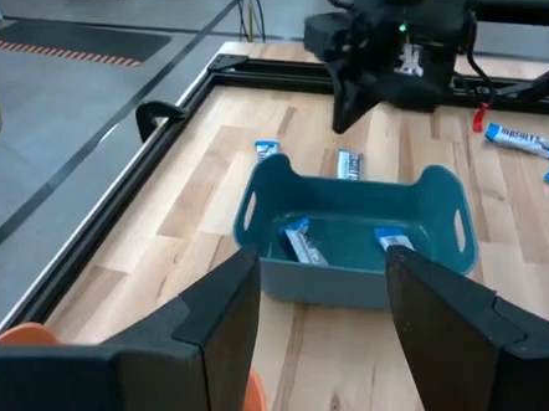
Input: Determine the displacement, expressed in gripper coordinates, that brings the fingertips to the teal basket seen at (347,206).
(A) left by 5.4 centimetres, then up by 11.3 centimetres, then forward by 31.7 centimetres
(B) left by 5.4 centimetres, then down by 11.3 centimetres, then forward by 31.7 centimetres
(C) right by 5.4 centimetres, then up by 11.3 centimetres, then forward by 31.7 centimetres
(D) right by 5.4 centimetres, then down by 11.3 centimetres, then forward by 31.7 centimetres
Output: (D) right by 5.4 centimetres, then down by 11.3 centimetres, then forward by 31.7 centimetres
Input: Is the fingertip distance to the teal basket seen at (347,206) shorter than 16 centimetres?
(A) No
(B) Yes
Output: (A) No
